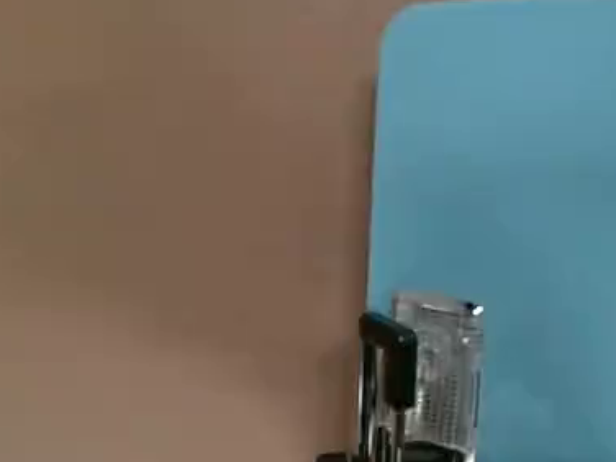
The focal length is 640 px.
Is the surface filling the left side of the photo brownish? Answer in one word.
Yes
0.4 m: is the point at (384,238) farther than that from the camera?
No.
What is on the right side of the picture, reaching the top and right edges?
It is a flat blue mat or board with a rounded corner.
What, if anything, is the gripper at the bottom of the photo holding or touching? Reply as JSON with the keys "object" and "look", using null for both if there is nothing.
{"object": "unidentified object", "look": "clear or silvery, with a textured surface"}
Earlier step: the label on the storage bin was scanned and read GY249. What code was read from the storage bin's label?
It read GY249.
